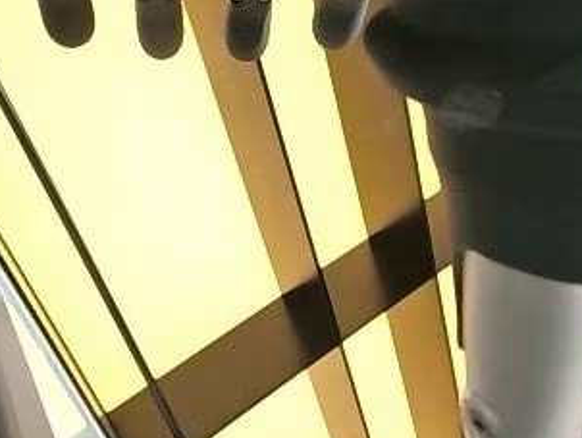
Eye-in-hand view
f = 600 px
**From the camera's point of view, is point 544,336 more than 20 centimeters away? Yes or no?**
No.

**So how far away from us is point 488,53 in this picture? A rough figure will do.**
6 centimeters.

**What's the camera's distance to point 548,176? A rough figure will do.**
7 centimeters.

**What depth does the camera see point 35,386 at? A rough figure will do.**
36 centimeters.

**What is the distance between the camera and point 546,209? A rough figure will do.**
7 centimeters.

**Depth reading at point 378,51? A rough figure will do.**
7 centimeters.

**Is the camera more than 5 centimeters away from point 386,35? Yes or no?**
Yes.

**Judging from the image, how far is point 488,53 from point 544,336? A rough figure will do.**
4 centimeters.

